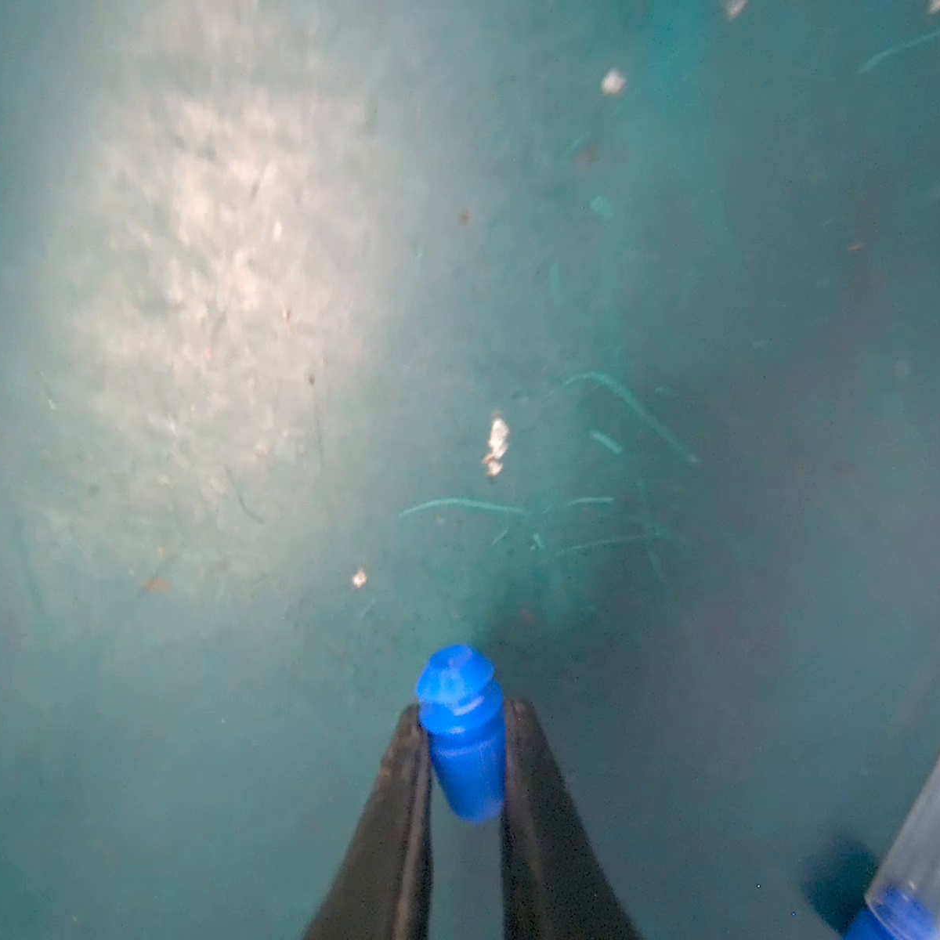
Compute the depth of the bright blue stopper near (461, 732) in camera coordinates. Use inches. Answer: 3.2
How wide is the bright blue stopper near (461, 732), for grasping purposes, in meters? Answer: 0.012
